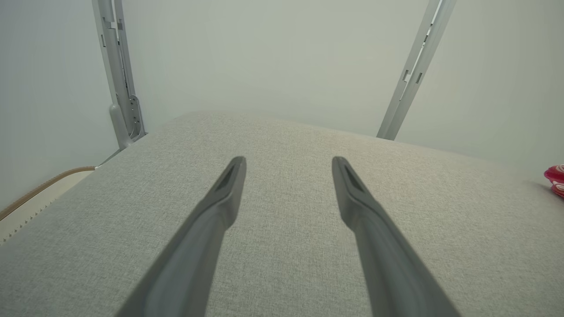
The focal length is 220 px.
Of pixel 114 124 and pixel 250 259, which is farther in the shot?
pixel 114 124

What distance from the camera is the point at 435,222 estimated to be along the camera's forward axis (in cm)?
27.9

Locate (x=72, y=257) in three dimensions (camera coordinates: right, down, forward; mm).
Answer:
(-197, 100, 190)

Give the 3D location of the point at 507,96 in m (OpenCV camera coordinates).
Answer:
(0.787, -0.193, 0.705)

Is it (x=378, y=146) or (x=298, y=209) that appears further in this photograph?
(x=378, y=146)

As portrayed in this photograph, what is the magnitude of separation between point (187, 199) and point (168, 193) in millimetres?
27

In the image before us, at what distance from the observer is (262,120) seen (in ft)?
1.650

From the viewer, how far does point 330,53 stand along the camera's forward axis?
70.0cm

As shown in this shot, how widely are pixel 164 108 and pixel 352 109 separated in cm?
74.3

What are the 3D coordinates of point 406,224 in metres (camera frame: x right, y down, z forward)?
(0.160, 0.093, 0.269)

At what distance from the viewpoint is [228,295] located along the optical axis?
18.7 centimetres

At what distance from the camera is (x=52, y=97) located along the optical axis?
0.504 metres

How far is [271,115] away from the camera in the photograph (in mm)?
828

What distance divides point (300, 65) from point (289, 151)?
1.509 ft

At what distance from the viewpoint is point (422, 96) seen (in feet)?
2.430

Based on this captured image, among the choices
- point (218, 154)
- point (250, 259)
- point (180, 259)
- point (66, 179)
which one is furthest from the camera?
point (66, 179)

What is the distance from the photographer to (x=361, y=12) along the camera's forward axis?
2.073 feet

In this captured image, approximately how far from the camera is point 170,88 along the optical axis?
0.819 meters

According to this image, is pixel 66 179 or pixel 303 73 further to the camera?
pixel 303 73

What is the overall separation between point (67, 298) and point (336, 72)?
2.554 feet

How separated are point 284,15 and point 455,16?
51.3cm

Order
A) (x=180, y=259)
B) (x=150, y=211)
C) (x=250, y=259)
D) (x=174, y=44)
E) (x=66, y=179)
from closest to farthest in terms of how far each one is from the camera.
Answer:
(x=180, y=259)
(x=250, y=259)
(x=150, y=211)
(x=66, y=179)
(x=174, y=44)

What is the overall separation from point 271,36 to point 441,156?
59.3 cm
